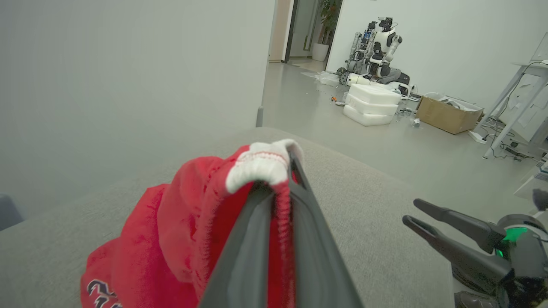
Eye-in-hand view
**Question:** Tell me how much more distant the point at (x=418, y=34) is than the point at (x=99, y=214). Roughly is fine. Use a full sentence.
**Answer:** The camera's distance to the point at (x=418, y=34) is greater than its distance to the point at (x=99, y=214) by 2653 millimeters.

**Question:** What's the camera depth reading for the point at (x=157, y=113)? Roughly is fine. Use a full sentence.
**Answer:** Measured from the camera, the point at (x=157, y=113) is 649 millimeters away.

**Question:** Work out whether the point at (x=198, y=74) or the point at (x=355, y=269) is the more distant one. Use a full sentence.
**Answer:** Comparing how far the point at (x=198, y=74) and the point at (x=355, y=269) are from the camera, the farther is the point at (x=198, y=74).

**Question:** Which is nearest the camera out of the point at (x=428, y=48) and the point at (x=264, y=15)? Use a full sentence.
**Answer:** Comparing the point at (x=428, y=48) and the point at (x=264, y=15), the smaller distance from the camera belongs to the point at (x=264, y=15).

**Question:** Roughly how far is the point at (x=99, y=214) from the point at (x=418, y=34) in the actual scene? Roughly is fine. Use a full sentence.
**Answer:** distance from the point at (x=99, y=214) to the point at (x=418, y=34) is roughly 3916 millimeters

